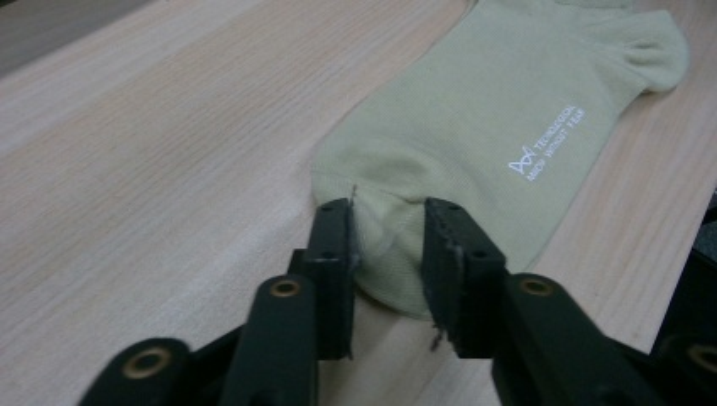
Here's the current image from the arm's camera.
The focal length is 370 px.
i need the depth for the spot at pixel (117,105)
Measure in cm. Roughly 13 cm from the viewpoint.
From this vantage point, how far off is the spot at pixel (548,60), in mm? 167 mm from the camera.
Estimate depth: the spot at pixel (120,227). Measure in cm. That's 11 cm.
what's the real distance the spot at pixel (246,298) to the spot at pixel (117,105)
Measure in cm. It comes to 8 cm.
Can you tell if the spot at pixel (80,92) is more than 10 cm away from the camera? Yes.
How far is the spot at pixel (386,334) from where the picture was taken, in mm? The camera is 106 mm from the spot at pixel (386,334).
